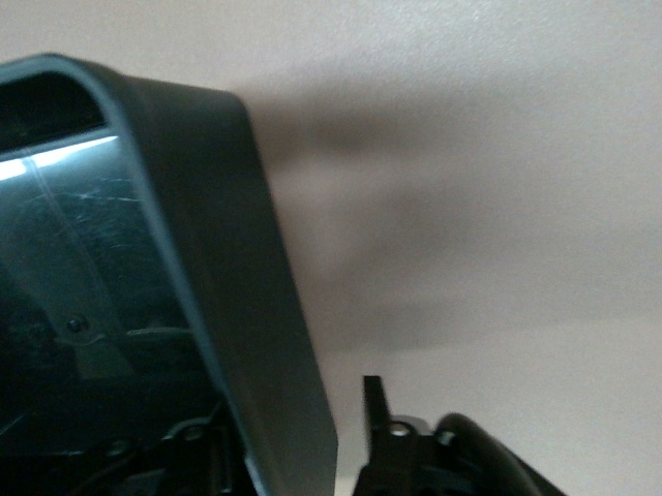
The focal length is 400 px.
From where the picture was taken, point <85, 138> is about 19.5 centimetres away.
The box @ <222, 259> appears at a camera distance of 12.8 centimetres.
Point <239, 217> sits 14.8 centimetres from the camera.
The camera sees point <93, 456> at a depth of 10.4 centimetres.
Seen from the camera, point <184, 18> lies at a depth of 17.2 centimetres.
The picture puts point <558, 211> at a depth of 17.8 centimetres.
